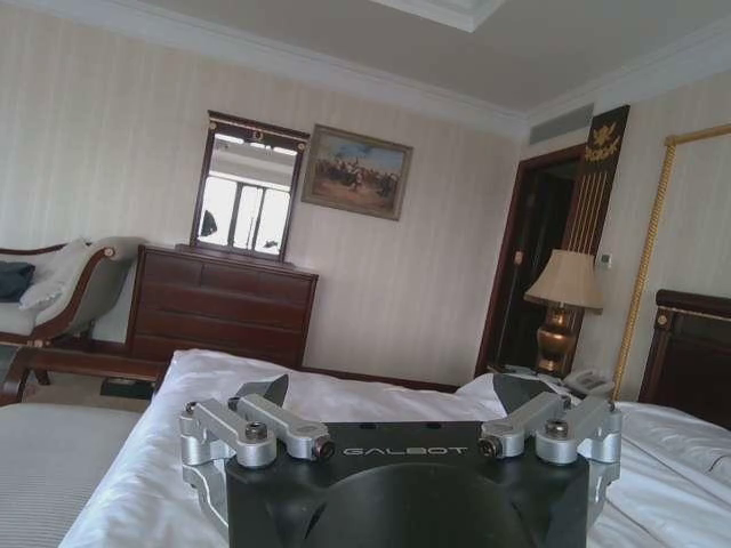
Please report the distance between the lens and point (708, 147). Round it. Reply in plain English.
It's 2.1 metres away.
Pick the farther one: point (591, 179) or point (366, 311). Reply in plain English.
Point (366, 311) is deeper.
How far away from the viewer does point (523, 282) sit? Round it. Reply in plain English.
Approximately 3.7 metres.
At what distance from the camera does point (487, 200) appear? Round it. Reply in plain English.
Close to 3.8 metres.
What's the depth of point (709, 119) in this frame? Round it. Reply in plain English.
It's roughly 2.1 metres from the lens.
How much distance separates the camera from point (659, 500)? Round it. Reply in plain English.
The depth is 1.0 metres.
